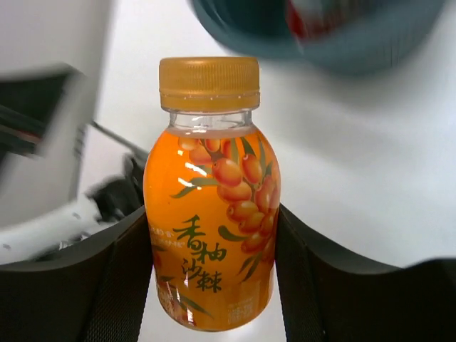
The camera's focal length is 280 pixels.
Operator: Robot, is the bottle seen at (212, 174) under 30 millimetres from your finger tips?
Robot: no
